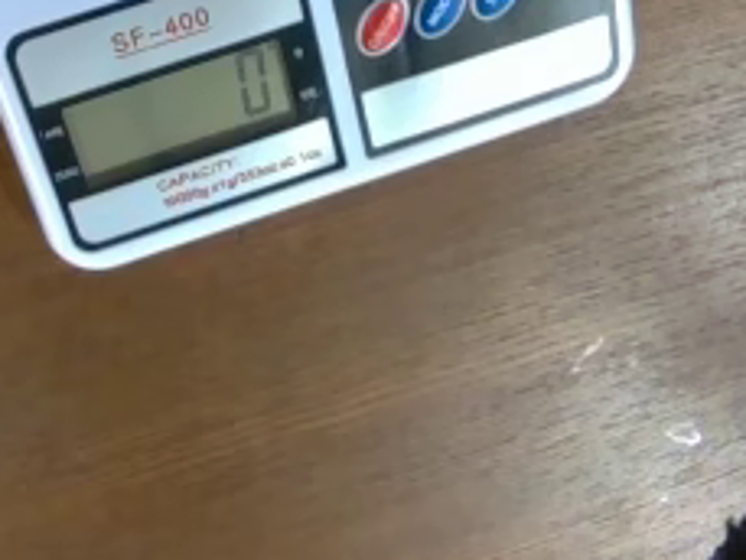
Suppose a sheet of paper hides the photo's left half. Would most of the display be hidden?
Yes
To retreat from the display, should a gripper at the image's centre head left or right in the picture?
Right
